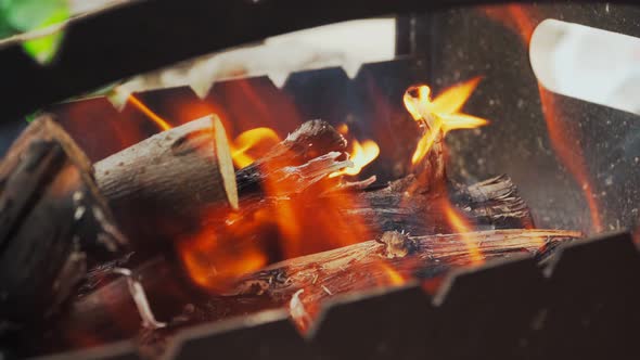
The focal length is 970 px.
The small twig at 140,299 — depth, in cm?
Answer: The depth is 43.8 cm.
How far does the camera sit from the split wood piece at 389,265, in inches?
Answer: About 19.5 in from the camera.
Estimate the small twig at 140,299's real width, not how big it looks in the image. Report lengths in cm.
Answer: Roughly 0.6 cm.
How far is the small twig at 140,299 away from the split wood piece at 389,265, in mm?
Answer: My estimate is 130 mm.
